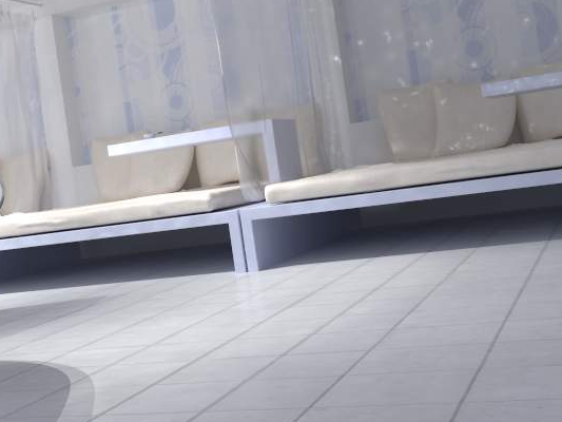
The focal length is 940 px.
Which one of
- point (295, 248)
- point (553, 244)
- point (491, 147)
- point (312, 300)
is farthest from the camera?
point (491, 147)

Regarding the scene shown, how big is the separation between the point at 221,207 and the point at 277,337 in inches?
80.4

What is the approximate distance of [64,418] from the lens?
2016 millimetres

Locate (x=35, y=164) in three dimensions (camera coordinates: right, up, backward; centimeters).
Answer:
(-178, 34, -668)

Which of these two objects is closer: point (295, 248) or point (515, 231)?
point (515, 231)

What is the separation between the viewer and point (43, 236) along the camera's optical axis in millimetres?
4834

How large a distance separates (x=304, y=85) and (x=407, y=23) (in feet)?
3.64

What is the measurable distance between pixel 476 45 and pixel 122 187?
8.74 feet

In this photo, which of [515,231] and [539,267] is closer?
[539,267]

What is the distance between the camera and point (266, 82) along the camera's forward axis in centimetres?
511

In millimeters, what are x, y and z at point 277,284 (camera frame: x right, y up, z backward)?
(-15, -299, -3855)

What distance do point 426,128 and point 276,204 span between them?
1862 millimetres

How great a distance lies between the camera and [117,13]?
7047mm

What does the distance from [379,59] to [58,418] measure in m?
4.79

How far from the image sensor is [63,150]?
7077 mm

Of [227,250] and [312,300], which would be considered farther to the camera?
[227,250]

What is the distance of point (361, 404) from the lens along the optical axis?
71.6 inches

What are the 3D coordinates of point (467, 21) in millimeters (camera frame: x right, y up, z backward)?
(1230, 1252, -6210)

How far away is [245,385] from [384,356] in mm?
346

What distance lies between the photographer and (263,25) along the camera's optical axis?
16.7 ft

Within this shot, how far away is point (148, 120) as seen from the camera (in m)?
7.04

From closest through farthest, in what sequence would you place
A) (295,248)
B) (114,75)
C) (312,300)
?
(312,300) < (295,248) < (114,75)

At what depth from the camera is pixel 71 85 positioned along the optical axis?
23.5 feet
